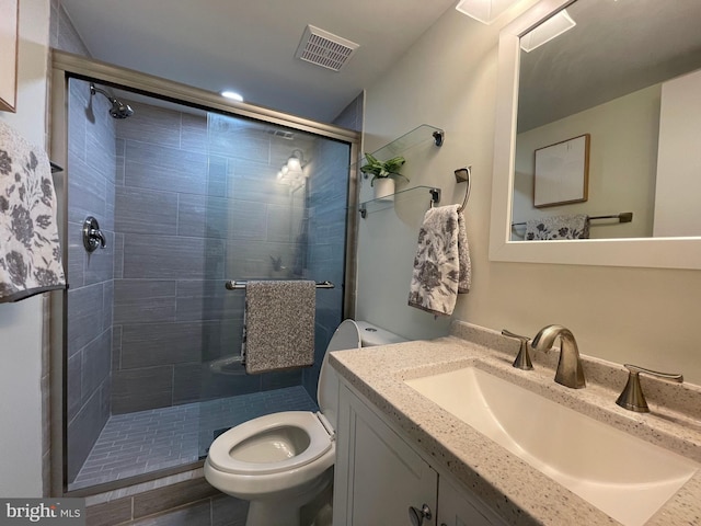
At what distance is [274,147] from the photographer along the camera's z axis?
1.60 meters

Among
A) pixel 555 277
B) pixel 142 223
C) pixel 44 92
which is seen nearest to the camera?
pixel 555 277

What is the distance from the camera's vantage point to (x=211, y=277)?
1.58 meters

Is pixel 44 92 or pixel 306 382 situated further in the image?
pixel 306 382

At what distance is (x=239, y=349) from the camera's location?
1.54m

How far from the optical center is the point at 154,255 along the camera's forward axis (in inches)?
80.4

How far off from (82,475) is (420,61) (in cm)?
260

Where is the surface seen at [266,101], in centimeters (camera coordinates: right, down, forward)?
(-57, -111, 191)

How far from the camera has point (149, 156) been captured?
2.02 meters

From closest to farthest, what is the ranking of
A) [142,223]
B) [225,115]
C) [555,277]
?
[555,277] → [225,115] → [142,223]

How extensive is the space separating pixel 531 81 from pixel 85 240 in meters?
2.12

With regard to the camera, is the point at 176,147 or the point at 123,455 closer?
the point at 123,455

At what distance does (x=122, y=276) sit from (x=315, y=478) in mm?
1876

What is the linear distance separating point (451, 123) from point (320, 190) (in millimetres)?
875

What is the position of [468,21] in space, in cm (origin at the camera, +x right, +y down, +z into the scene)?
(46, -93, 108)

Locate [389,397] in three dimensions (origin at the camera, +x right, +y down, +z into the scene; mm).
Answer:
(85, 292, 608)

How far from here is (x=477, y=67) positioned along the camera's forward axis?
1.03 meters

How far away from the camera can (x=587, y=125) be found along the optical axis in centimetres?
74

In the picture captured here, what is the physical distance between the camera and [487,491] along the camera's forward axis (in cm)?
39

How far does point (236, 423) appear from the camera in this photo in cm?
162

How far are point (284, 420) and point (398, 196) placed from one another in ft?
4.08

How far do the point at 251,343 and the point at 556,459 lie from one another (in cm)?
131
